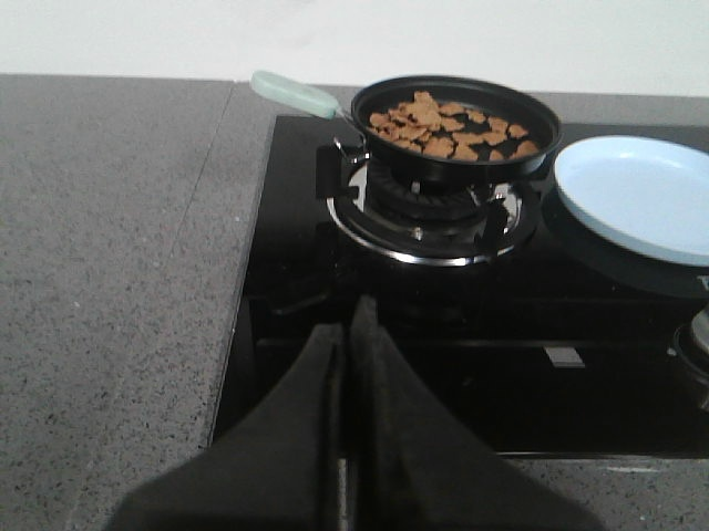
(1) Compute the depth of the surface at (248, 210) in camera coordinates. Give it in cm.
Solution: The estimated depth of the surface at (248, 210) from the camera is 46.8 cm.
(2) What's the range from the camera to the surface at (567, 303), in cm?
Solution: The estimated depth of the surface at (567, 303) from the camera is 39.0 cm.
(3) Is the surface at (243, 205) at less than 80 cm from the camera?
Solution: yes
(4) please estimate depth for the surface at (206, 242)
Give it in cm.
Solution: The camera sees the surface at (206, 242) at a depth of 43.2 cm.
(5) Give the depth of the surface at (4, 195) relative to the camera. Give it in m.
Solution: The range from the camera to the surface at (4, 195) is 0.471 m.
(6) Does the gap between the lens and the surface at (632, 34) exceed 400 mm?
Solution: yes
